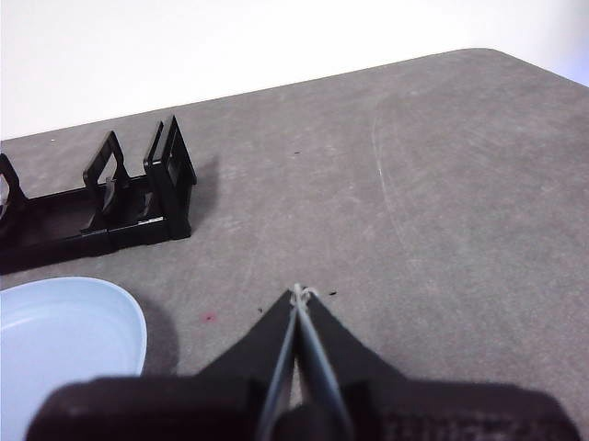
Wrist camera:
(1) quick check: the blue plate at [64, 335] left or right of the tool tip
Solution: Left
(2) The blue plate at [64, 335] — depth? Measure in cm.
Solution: 30.1 cm
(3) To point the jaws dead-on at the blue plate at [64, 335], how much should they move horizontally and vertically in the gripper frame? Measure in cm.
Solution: Left by 17.2 cm and down by 11.6 cm
